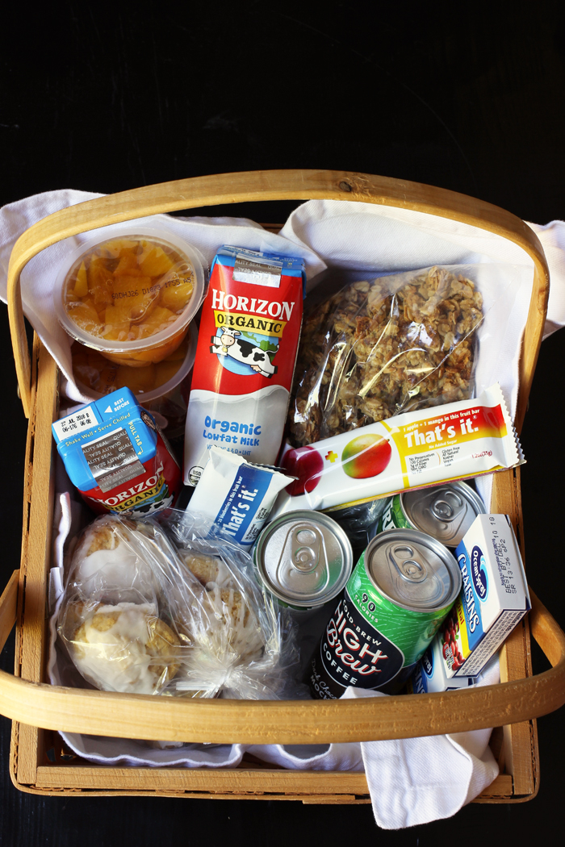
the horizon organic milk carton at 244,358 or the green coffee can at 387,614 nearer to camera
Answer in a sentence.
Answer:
Pretty sure it's the green coffee can.
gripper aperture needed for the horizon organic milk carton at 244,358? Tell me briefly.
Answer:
Looks like 5.8 centimetres.
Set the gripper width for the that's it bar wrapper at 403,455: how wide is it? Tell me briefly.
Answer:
Looks like 4.2 centimetres.
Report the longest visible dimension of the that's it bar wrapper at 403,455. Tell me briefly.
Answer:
Around 14.3 centimetres long.
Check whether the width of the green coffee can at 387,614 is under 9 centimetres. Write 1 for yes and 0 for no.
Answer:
1
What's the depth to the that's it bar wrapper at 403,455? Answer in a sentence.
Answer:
It's roughly 48.1 centimetres from the lens.
